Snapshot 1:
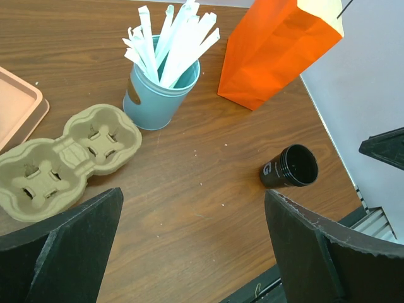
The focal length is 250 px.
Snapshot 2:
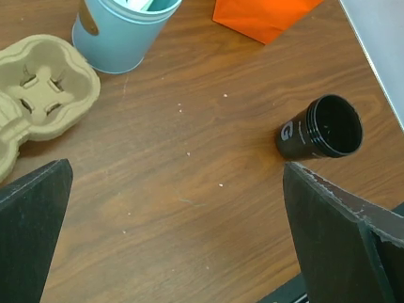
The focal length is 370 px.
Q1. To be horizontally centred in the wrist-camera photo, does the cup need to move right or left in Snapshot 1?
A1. left

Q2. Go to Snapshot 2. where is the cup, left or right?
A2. right

